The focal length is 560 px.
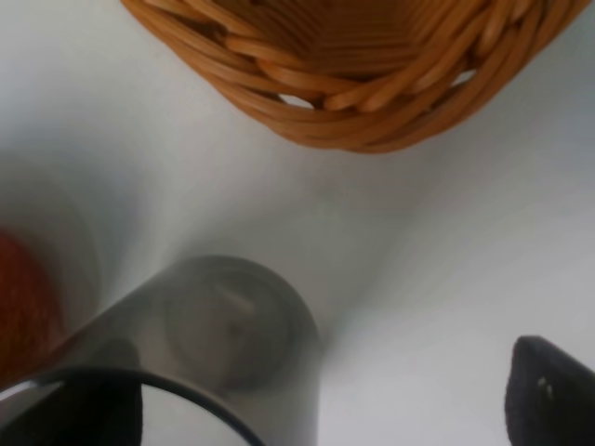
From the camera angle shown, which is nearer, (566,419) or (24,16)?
(566,419)

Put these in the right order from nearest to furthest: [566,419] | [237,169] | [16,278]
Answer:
[566,419], [16,278], [237,169]

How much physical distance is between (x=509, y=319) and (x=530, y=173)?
4.7cm

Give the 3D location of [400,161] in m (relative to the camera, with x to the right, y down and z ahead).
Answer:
(0.032, -0.018, 0.176)

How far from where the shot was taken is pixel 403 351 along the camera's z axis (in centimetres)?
18.7

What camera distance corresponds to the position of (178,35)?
11.0cm

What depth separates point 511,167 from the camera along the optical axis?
17.3cm

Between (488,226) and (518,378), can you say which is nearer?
(518,378)

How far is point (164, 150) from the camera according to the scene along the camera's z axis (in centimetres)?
18.2

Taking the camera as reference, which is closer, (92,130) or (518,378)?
(518,378)

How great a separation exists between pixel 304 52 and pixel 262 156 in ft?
0.23

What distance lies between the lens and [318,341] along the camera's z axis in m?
0.19

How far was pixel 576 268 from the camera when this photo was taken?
177 millimetres

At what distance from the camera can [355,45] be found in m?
0.12

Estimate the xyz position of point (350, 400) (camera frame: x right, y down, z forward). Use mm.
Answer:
(18, 61, 192)

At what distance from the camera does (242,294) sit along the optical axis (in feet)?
0.60

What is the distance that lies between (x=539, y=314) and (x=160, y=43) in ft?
0.48

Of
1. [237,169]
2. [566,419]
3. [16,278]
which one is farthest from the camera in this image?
[237,169]

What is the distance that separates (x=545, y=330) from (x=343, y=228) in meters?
0.07

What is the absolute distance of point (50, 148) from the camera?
0.610 feet

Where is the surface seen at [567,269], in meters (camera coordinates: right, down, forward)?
(0.084, 0.015, 0.177)

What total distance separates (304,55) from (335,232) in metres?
0.08

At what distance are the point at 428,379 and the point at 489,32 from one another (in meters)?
0.12
